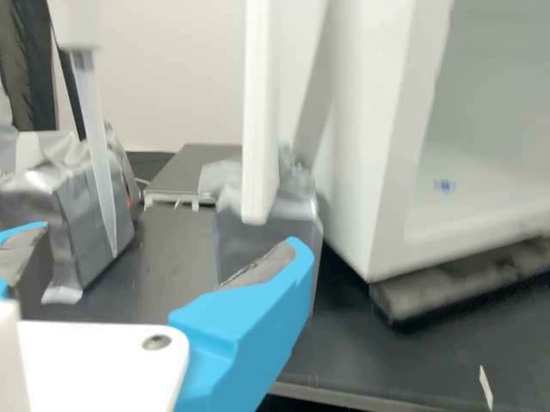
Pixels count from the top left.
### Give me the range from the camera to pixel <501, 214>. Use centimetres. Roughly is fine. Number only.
39

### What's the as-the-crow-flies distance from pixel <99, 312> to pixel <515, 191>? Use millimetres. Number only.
470

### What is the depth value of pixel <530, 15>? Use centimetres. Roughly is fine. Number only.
40

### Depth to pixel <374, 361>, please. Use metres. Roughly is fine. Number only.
0.33

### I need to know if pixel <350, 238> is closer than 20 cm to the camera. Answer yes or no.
no

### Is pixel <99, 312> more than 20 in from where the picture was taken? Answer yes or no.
no

